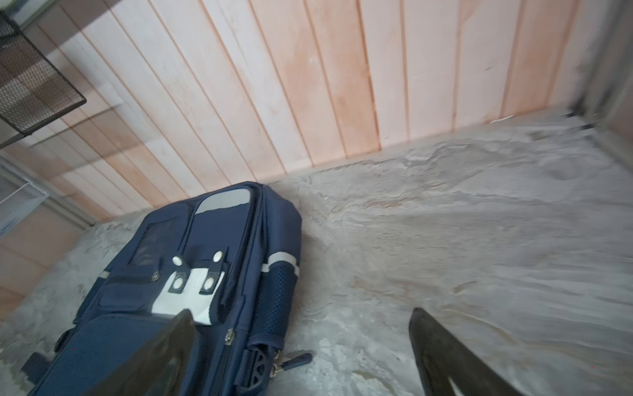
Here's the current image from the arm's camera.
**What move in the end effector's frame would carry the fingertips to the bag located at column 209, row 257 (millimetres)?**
left by 123, down by 125, forward by 176

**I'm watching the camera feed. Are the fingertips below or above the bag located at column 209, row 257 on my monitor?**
below

